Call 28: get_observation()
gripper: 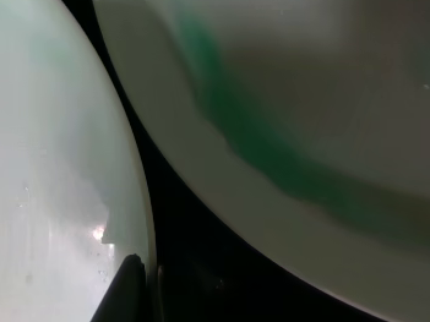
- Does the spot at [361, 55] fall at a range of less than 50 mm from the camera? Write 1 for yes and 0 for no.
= 0
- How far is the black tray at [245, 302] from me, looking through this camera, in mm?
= 111
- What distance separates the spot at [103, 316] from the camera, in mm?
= 67
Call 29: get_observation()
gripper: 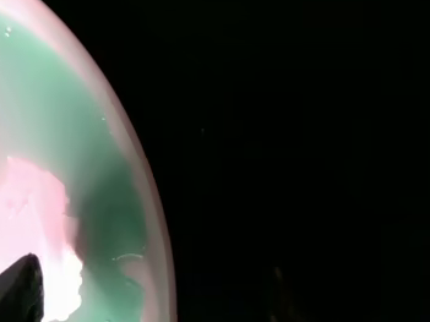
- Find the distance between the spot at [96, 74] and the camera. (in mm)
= 100
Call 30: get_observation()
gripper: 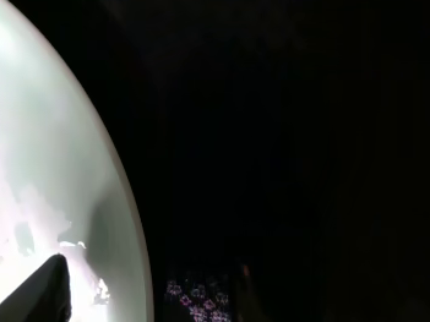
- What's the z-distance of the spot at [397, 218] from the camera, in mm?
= 108
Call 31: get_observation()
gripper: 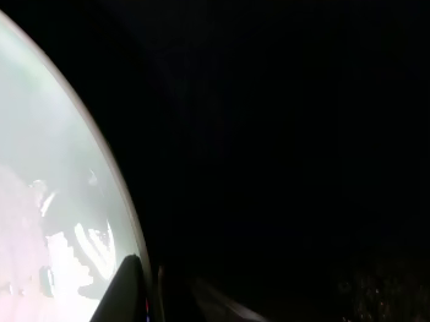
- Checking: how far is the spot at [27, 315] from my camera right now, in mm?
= 118
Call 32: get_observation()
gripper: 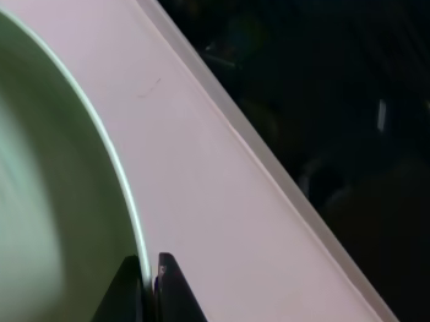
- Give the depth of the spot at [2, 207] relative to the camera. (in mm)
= 113
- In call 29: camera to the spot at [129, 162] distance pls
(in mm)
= 100
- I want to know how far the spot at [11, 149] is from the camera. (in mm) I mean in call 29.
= 104
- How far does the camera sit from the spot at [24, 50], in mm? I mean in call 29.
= 99
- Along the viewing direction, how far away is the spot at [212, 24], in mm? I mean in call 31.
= 94
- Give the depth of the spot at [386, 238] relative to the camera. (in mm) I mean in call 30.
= 108
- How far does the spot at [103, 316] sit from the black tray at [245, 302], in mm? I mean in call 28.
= 52
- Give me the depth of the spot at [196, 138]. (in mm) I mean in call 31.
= 100
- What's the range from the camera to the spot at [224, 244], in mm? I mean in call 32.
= 591
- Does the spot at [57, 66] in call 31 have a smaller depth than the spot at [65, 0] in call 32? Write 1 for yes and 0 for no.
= 1
